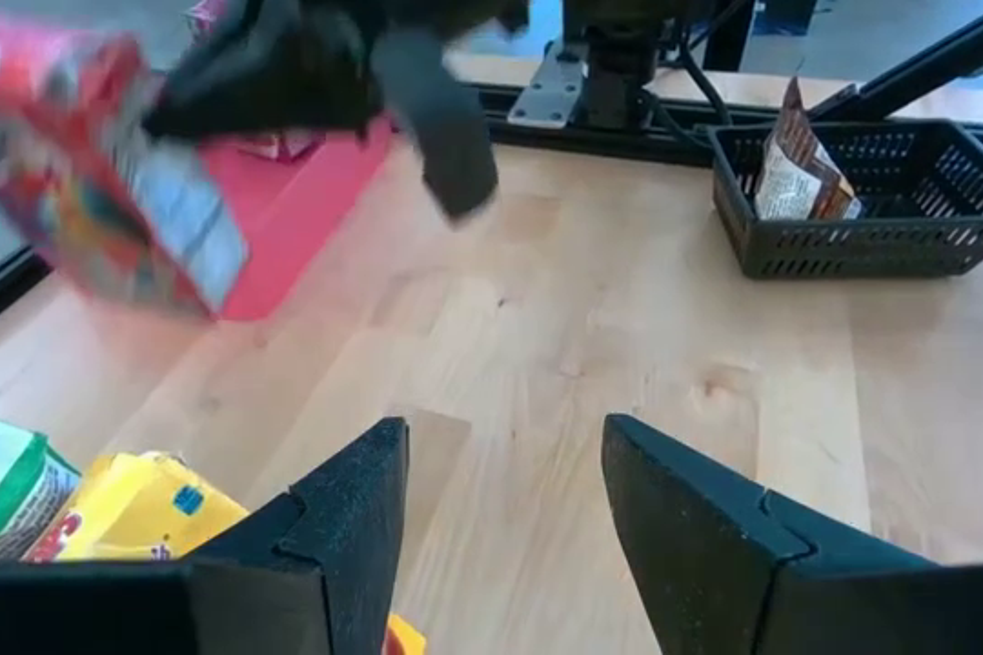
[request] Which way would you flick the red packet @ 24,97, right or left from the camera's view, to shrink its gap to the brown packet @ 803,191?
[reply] Right.
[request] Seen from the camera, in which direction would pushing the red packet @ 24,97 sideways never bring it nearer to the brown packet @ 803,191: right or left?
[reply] Left.
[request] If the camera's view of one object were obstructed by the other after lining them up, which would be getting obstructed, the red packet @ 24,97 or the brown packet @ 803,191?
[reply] The brown packet.
